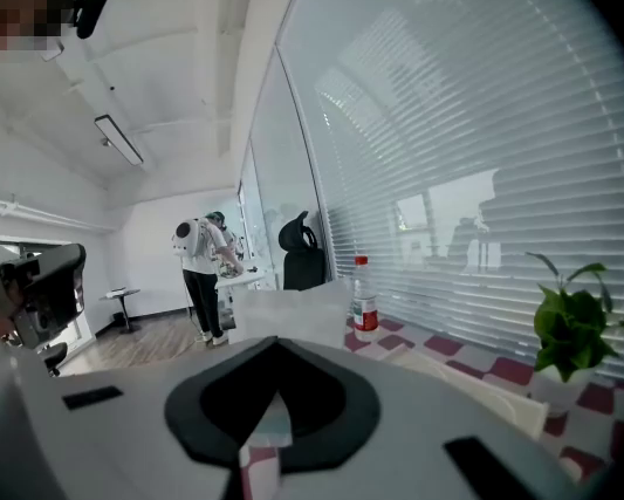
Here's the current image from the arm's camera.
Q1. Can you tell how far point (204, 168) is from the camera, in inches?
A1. around 127.4in

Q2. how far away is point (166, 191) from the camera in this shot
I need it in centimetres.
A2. around 286.4cm

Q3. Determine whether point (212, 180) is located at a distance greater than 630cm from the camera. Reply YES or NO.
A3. NO

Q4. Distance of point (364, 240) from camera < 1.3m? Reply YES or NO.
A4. YES

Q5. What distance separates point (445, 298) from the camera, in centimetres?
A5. around 41.1cm

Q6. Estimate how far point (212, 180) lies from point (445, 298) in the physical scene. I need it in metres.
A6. around 4.153m

